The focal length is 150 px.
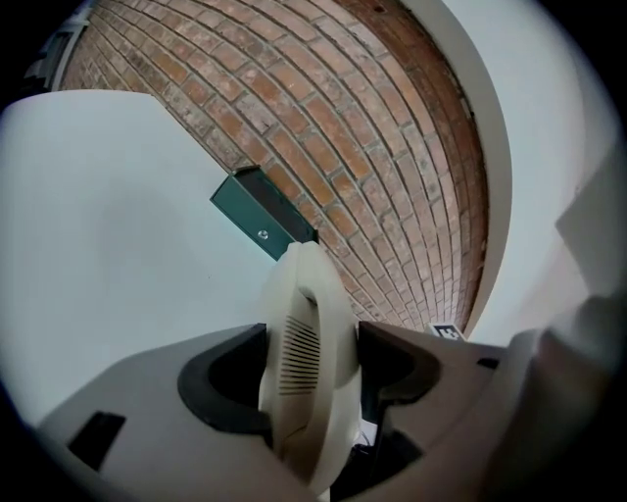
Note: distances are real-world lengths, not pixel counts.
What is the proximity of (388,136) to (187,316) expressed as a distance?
0.53 meters

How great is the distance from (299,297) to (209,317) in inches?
5.87

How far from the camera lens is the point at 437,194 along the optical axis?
37.8 cm

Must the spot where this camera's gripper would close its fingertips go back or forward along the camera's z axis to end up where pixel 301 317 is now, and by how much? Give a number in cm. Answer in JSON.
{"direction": "back", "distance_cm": 2.0}

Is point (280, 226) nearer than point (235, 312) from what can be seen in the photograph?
No

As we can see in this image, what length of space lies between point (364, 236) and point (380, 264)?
14.8cm

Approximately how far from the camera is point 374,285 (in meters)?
0.60

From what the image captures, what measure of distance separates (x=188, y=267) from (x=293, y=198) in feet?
0.99

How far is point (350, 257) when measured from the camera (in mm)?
509

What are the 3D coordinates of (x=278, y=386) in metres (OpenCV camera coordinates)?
(-0.019, 0.075, 0.064)

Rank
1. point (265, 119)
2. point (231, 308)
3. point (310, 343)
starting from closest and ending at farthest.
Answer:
point (310, 343) < point (231, 308) < point (265, 119)

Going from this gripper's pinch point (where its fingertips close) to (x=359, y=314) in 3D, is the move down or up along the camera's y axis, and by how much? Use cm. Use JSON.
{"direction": "down", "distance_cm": 27.4}

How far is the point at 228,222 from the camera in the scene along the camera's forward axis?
0.26m

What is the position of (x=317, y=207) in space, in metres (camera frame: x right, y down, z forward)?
(0.012, -0.125, 0.406)

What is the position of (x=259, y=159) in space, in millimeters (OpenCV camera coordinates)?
(-138, -235, 328)

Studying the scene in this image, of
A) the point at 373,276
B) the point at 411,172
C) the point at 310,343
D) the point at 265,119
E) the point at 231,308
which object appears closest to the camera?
the point at 310,343

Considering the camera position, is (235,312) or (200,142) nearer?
(235,312)

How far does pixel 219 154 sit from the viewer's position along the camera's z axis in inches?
12.21

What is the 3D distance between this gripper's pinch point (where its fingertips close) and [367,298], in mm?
613

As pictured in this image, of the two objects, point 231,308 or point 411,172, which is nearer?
point 231,308

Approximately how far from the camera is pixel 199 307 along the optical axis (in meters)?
0.15

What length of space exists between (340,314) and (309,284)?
27mm

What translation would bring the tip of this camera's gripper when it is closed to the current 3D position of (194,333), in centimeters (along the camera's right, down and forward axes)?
(-14.7, 4.3, 2.2)

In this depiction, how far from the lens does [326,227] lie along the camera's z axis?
443 mm

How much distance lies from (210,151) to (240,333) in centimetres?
45.7

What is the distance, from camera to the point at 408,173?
34.8cm

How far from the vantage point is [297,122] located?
0.928 feet
